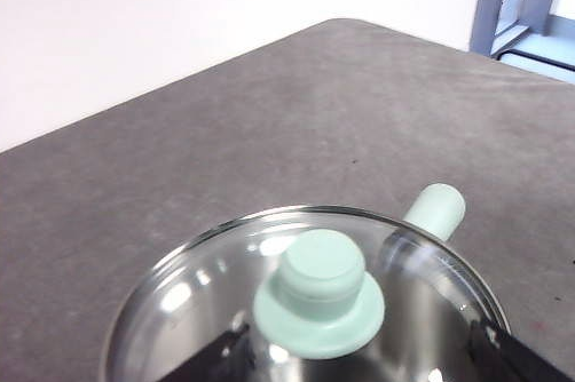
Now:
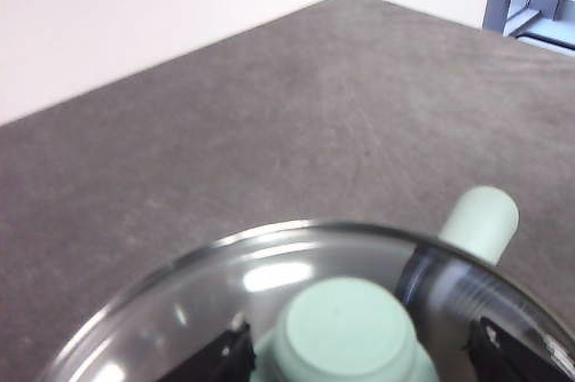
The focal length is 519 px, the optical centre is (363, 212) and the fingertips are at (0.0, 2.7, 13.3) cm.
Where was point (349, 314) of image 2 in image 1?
[325, 248]
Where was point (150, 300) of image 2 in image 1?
[198, 255]
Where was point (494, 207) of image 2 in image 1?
[445, 198]
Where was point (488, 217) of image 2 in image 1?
[440, 206]
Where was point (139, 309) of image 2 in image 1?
[190, 261]
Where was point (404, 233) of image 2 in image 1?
[374, 215]
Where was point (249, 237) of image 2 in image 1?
[261, 215]
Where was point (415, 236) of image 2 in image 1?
[382, 216]
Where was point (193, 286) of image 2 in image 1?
[227, 247]
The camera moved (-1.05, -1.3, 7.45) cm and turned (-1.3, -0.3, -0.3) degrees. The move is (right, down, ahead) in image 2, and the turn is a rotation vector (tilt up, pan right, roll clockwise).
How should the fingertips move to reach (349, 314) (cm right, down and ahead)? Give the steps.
In image 1: (325, 248)
Lens distortion: small
Without the rotation = (325, 248) rotated by (1.3, 0.3, 0.3) degrees = (328, 236)
Disparity in y = 236 - 314 = -78 px
Pixels from centre = 236 - 212 = 24 px
Depth = (focal length × move down - pixels from centre × move ahead) / disparity = (519 × (-1.3) - 24 × 7.45) / (-78) = (-674.7 - 178.8) / (-78) = -853.5 / (-78) = 10.9 cm
Right of the camera = (x - centre x) × depth / focal length = (349 - 363) × 10.9 / 519 = -0.3 cm
Down from the camera = (y - centre y) × depth / focal length = (314 - 212) × 10.9 / 519 = 2.1 cm
Offset = (right, down, depth) - fingertips = (-0.3, 2.1, 10.9) - (0.0, 2.7, 13.3) = (-0.3, -0.6, -2.4) cm
Between the fingers? maybe
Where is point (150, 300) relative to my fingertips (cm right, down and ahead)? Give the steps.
In image 1: (198, 255)
Lens distortion: small
Without the rotation = (198, 255) rotated by (1.3, 0.3, 0.3) degrees = (201, 242)
Disparity in y = 242 - 300 = -58 px
Pixels from centre = 242 - 212 = 30 px
Depth = (focal length × move down - pixels from centre × move ahead) / disparity = (519 × (-1.3) - 30 × 7.45) / (-58) = (-674.7 - 223.5) / (-58) = -898.2 / (-58) = 15.5 cm
Right of the camera = (x - centre x) × depth / focal length = (150 - 363) × 15.5 / 519 = -6.4 cm
Down from the camera = (y - centre y) × depth / focal length = (300 - 212) × 15.5 / 519 = 2.6 cm
Offset = (right, down, depth) - fingertips = (-6.4, 2.6, 15.5) - (0.0, 2.7, 13.3) = (-6.4, -0.1, 2.2) cm
Between the fingers? no
